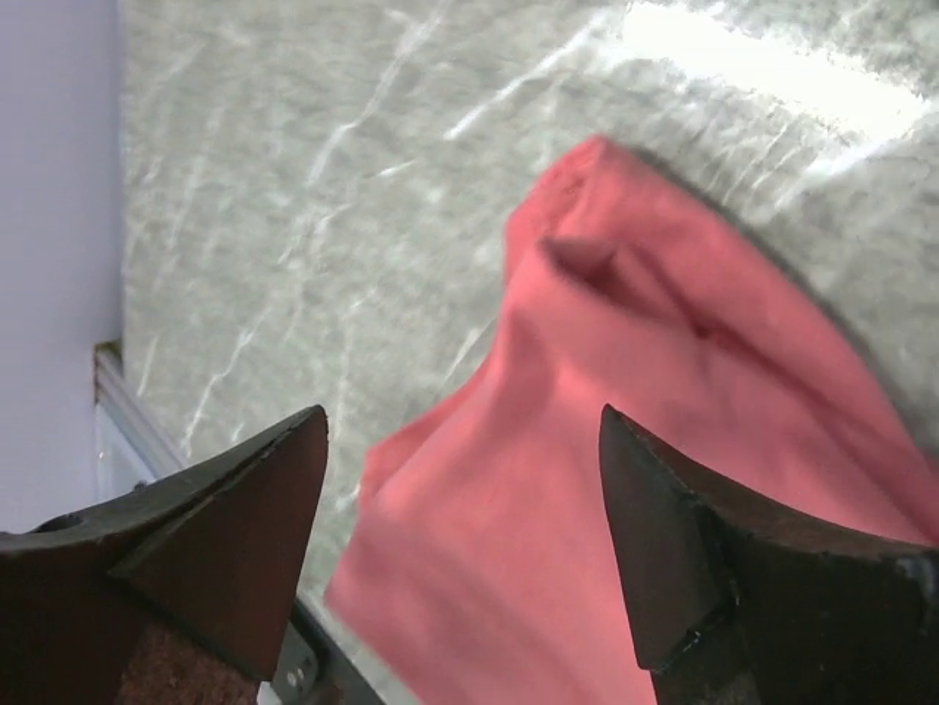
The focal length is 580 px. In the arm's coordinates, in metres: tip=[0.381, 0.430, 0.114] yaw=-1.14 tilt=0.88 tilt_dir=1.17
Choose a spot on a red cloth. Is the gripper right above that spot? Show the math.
Red cloth: at (477, 580)
Spot straight below the gripper: (561, 375)
Gap right in the image ≈ -0.046 m
Gap up in the image ≈ -0.107 m
Image right, in the arm's axes = (cos(yaw), sin(yaw)) = (cos(-1.14), sin(-1.14)) = (0.418, -0.909)
Image up, in the arm's axes = (-sin(yaw), cos(yaw)) = (0.909, 0.418)
Move = gap right * image right + gap up * image up = -0.046 * (0.418, -0.909) + (-0.107) * (0.909, 0.418) = (-0.116, -0.003) m
New position = tip + move = (0.381, 0.430) + (-0.116, -0.003) = (0.265, 0.427) m
Length of the move = sqrt((-0.116)^2 + (-0.003)^2) = 0.116 m
Lined up (within 0.02 m)? 0.116 >= 0.02, so no
